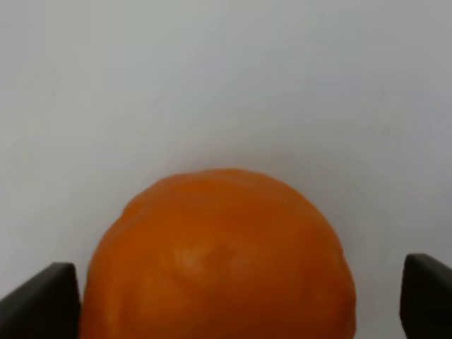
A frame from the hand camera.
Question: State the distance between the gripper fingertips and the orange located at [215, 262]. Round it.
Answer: approx. 4 centimeters

